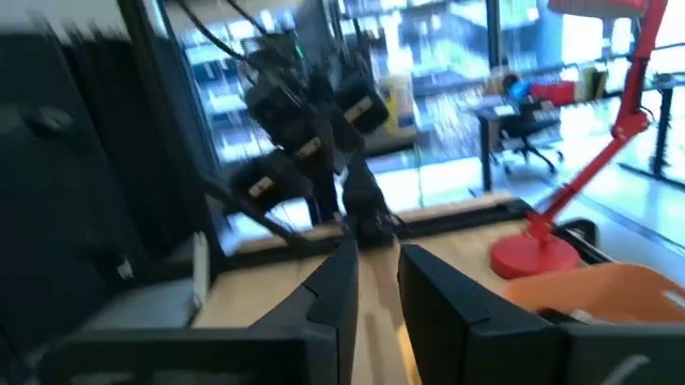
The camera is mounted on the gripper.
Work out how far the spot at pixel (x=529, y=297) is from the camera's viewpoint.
Approx. 474 millimetres.
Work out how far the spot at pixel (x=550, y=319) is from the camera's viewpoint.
Approx. 459 millimetres.
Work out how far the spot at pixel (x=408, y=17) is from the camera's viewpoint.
Approx. 3256 millimetres.
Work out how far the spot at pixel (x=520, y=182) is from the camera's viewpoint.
Approx. 3019 millimetres.
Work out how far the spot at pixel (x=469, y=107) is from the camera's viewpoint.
Approx. 2524 millimetres.
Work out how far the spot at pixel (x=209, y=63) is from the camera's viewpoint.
Approx. 3166 millimetres.
